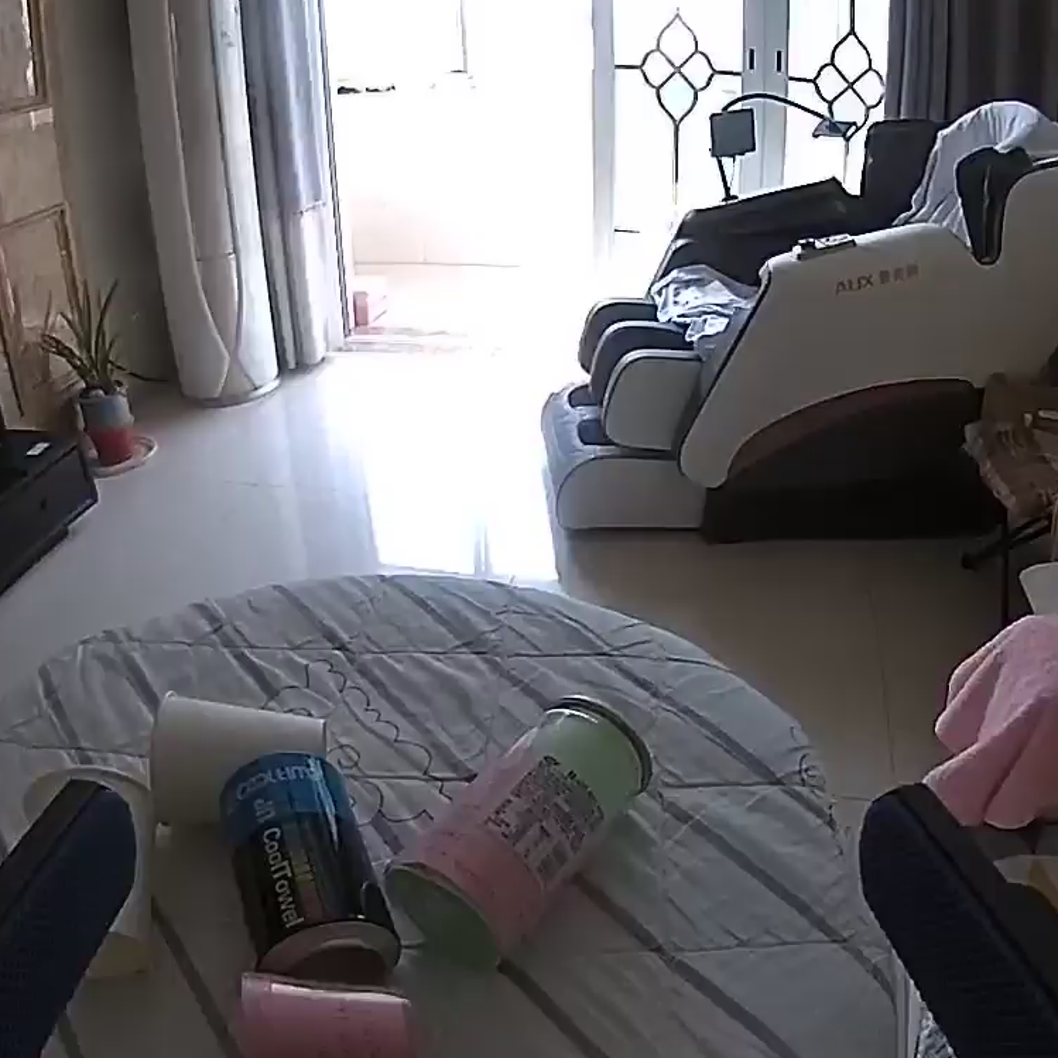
- closer: the pink-green canister at 479,875 or the pink cup at 322,1053: The pink cup
- width of the pink-green canister at 479,875: 62mm
- the pink-green canister at 479,875 ↔ the pink cup at 322,1053 distance: 103mm
